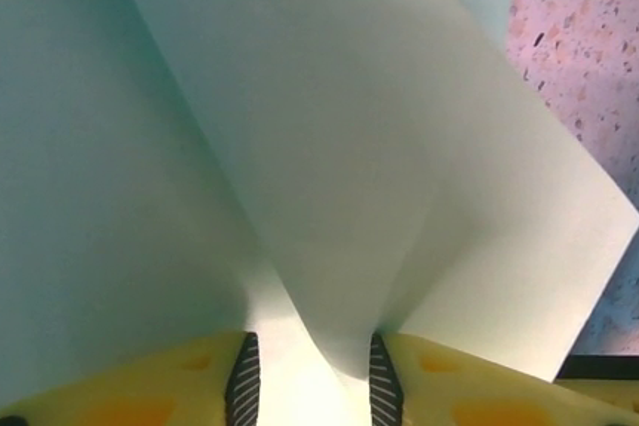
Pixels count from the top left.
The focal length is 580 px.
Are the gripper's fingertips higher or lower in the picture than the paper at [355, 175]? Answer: Lower.
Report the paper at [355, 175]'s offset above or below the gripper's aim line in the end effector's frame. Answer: 3 centimeters up.
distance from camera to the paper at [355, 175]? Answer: 9 centimeters.
